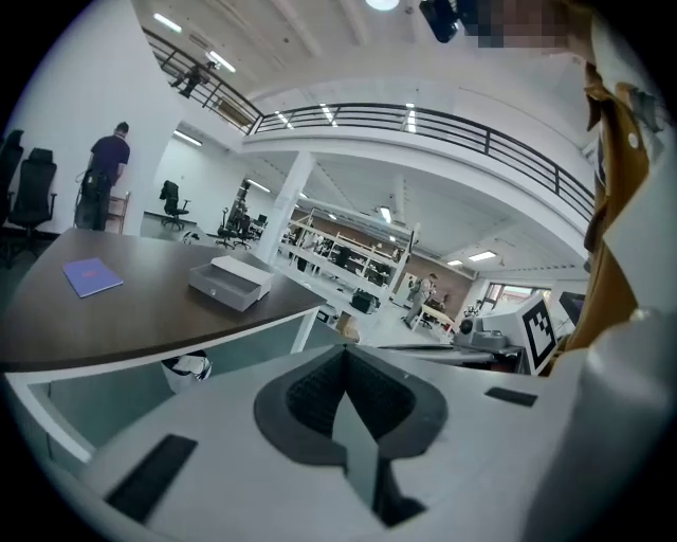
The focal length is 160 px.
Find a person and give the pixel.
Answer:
(103, 175)

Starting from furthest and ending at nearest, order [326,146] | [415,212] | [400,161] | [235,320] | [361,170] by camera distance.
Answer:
[415,212]
[361,170]
[326,146]
[400,161]
[235,320]

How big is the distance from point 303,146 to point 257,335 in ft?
9.949

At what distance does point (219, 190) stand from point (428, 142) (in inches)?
231.60

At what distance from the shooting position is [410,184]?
8.594ft

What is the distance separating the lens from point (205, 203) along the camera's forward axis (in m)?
4.009

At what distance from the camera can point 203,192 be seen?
3784 mm

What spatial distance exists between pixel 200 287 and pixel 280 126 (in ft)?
14.961

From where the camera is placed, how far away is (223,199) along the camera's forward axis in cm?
453.2

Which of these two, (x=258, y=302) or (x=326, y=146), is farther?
(x=326, y=146)

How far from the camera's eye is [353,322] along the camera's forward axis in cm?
251.1

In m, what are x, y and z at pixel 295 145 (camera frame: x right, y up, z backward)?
(-0.832, 2.287, -2.481)

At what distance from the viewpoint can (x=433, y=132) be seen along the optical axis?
71.87 inches

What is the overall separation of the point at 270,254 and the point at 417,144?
9.221 feet

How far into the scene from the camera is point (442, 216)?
316.6 cm

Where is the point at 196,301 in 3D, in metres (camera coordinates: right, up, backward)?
(-0.464, -0.106, -0.405)

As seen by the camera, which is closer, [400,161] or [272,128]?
[400,161]

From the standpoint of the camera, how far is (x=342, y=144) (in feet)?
7.027
